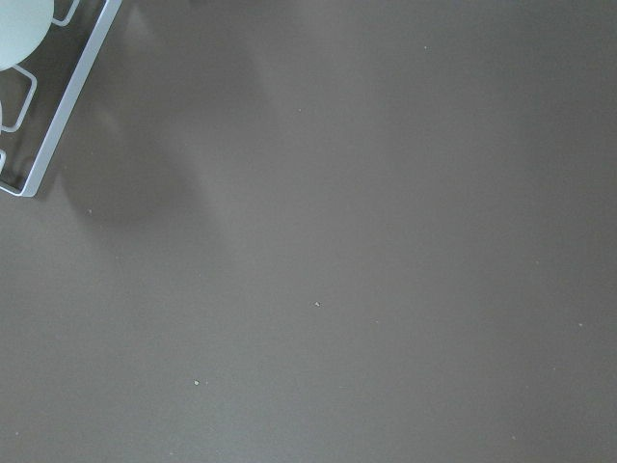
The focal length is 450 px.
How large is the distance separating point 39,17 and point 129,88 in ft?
0.285

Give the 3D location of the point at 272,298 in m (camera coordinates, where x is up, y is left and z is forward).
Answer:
(-0.047, 0.027, 0.330)

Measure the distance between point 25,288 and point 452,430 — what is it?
1.104 ft

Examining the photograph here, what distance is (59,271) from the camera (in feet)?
1.117

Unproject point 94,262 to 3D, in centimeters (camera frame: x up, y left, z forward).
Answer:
(-2.2, 16.1, 33.8)

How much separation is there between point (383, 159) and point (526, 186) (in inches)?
4.03

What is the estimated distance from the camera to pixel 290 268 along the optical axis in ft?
1.078

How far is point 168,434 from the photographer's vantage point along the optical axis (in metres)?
0.338

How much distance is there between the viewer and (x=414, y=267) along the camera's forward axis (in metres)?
0.323

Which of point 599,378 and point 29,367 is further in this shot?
point 29,367

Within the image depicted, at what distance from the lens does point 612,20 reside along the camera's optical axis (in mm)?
309

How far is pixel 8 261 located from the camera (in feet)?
1.125

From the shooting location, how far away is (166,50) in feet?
1.085

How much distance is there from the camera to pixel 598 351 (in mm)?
316

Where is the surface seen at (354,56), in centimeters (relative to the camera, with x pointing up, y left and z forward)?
(12.8, -3.2, 32.2)

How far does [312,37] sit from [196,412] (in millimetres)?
289

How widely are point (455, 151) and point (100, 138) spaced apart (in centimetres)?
26.1

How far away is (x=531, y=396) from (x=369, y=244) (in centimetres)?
15.8

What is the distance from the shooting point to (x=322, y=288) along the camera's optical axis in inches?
12.89
